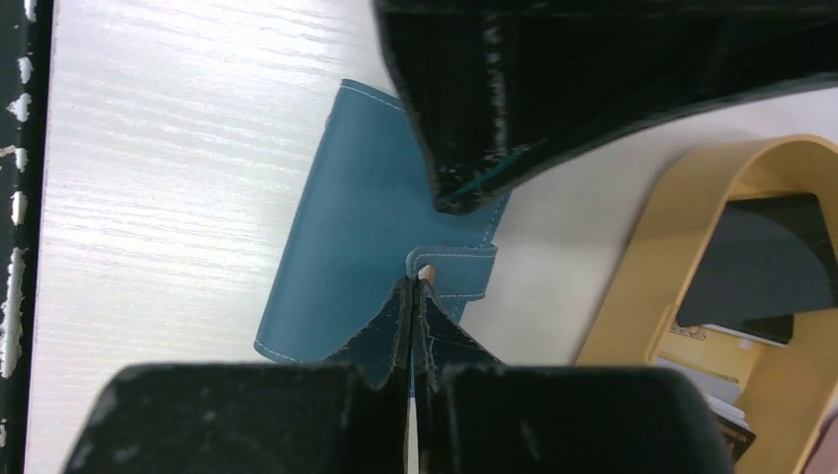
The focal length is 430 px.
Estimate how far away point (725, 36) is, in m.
0.07
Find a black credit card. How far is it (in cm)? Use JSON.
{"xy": [766, 258], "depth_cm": 19.2}
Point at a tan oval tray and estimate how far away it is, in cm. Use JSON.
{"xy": [658, 267], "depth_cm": 17.3}
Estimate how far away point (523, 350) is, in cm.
19.6
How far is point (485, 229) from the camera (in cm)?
16.7
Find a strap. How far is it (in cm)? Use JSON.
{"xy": [458, 269], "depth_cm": 16.2}
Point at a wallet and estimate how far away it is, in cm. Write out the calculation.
Location: (345, 227)
Endpoints: (296, 214), (488, 278)
Size in pixels = √((488 - 296)² + (278 - 214)²) = 202 px
Actual size ≈ 7.7 cm
Depth = focal length · actual size / size in pixels = 430 · 7.7 / 202 = 16.4 cm
